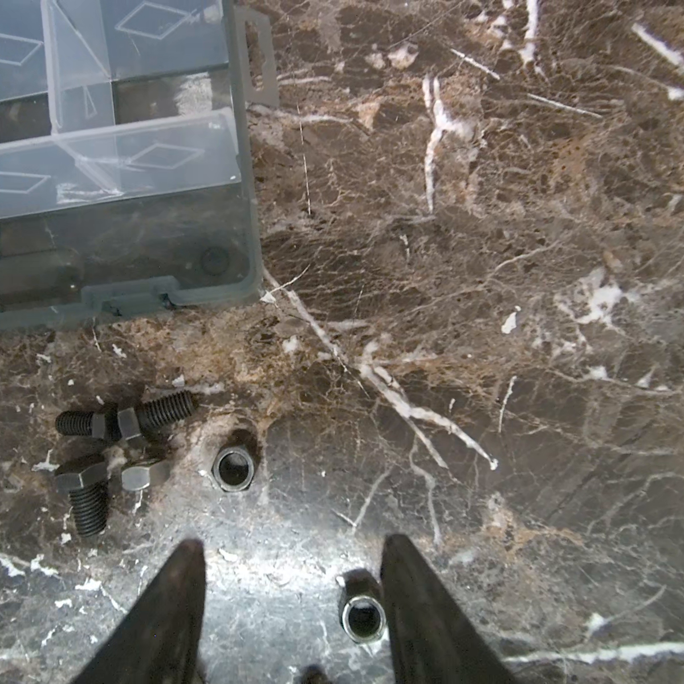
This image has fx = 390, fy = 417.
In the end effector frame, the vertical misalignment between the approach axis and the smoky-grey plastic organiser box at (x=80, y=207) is 5 cm up.
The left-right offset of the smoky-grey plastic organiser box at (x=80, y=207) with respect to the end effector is 12 cm to the left.
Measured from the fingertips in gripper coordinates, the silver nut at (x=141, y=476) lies 7 cm to the left, 4 cm down and 7 cm forward.
